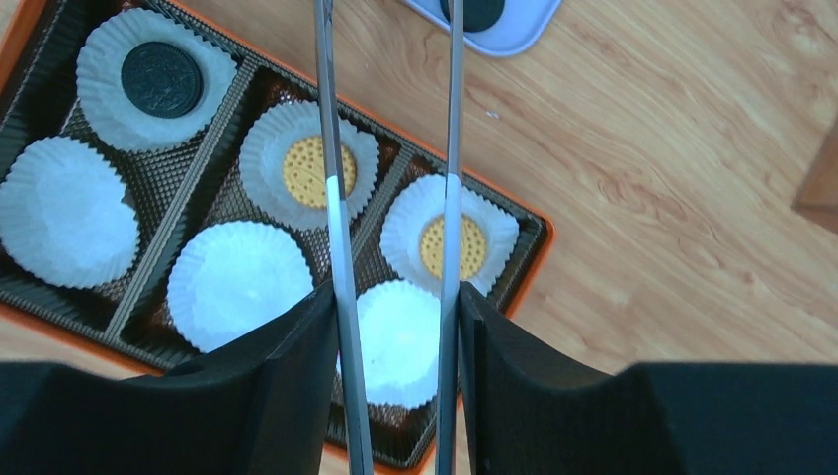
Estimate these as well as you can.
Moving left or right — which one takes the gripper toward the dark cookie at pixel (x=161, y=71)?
left

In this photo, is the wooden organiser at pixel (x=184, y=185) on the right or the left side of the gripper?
left

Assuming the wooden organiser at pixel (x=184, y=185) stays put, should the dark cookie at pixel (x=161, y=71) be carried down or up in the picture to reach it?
down

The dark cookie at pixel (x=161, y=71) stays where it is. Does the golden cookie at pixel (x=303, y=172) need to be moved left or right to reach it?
left

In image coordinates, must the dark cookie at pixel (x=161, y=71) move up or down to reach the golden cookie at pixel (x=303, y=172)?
down

